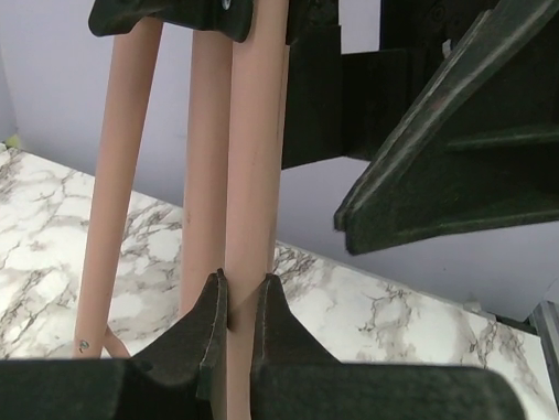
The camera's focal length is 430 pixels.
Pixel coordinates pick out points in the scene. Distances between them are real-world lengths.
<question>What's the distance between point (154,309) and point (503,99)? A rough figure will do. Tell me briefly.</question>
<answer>Point (154,309) and point (503,99) sit about 14 inches from each other.</answer>
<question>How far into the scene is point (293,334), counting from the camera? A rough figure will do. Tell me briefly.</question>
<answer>Along the camera's viewing axis, point (293,334) is 4 inches out.</answer>
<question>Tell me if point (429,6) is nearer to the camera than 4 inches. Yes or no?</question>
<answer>no</answer>
